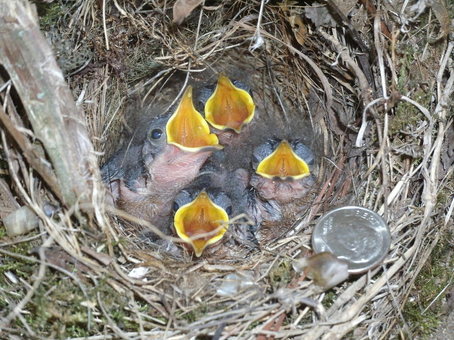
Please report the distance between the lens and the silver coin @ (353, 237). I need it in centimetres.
Looks like 14.3 cm.
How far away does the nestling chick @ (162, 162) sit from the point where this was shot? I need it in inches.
I'd say 6.6 in.
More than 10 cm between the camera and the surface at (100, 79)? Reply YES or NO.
YES
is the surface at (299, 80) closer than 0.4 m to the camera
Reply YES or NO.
YES
